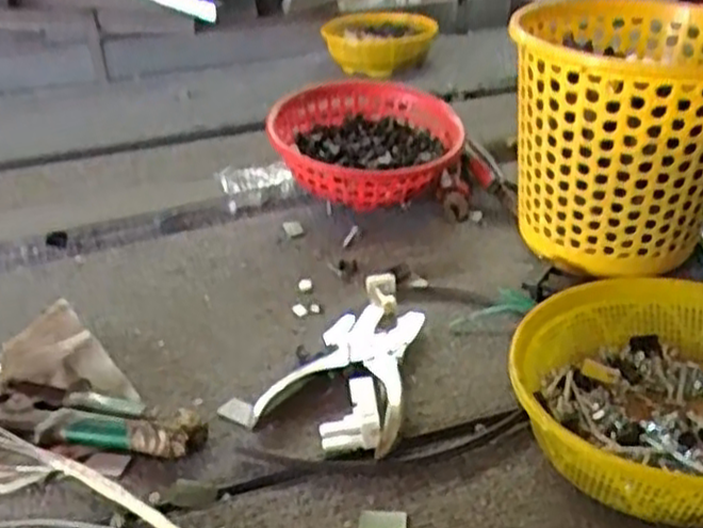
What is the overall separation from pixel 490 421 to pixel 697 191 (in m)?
0.27

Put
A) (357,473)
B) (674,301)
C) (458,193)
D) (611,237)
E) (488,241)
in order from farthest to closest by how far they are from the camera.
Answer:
(458,193), (488,241), (611,237), (674,301), (357,473)

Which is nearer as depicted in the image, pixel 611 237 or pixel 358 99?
pixel 611 237

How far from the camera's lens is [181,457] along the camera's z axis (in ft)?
1.73

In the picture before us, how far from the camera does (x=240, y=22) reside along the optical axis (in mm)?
1842

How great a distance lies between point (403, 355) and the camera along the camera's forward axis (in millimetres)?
607

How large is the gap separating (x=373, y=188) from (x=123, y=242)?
0.27m

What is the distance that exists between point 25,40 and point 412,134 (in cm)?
116.4

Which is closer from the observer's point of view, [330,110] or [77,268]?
[77,268]

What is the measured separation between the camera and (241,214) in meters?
0.86

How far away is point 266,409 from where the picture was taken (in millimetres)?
558

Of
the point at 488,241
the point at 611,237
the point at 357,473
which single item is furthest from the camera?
the point at 488,241

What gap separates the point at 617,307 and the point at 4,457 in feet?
1.42

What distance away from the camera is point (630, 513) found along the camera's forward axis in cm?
44.7

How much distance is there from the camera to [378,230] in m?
0.81

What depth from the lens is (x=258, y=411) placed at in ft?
1.83

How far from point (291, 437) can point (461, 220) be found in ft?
1.18

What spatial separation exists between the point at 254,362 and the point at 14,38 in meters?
1.37

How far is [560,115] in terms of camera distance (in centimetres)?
63.4

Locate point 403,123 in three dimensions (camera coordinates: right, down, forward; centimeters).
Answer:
(5.8, -15.8, 91.9)

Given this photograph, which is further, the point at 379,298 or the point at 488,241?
the point at 488,241

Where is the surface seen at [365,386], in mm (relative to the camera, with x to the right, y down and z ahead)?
(10, 83, 549)

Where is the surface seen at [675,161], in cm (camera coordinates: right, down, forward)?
(24.6, -7.8, 61.5)
